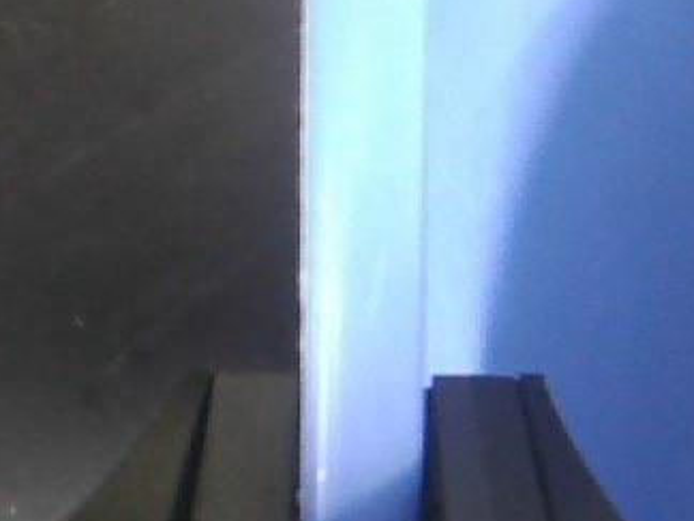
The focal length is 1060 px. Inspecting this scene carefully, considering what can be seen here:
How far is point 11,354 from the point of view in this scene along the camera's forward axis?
30.8 cm

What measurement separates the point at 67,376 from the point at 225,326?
1.90 inches

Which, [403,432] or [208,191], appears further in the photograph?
[208,191]

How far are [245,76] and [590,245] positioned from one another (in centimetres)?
17.1

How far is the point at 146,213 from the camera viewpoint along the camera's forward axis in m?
0.321

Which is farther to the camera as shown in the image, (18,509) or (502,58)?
(18,509)

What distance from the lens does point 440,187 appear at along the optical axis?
0.176 metres

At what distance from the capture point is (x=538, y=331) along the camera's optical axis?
19.1cm

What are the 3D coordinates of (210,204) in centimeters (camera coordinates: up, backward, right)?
(1.6, -30.5, -3.9)

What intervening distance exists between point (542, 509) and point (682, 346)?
0.125m

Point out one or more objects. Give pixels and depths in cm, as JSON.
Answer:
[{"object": "tray", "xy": [352, 35], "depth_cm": 9.8}]

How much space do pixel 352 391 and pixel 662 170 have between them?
0.397 feet

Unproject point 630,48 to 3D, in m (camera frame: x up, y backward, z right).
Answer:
(0.039, -0.192, 0.052)

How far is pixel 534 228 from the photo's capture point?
18.8cm

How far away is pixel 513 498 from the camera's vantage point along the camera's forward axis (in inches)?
3.58

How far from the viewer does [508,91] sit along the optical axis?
7.15 inches

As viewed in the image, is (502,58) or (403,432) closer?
(403,432)

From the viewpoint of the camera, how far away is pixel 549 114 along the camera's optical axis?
0.186 meters
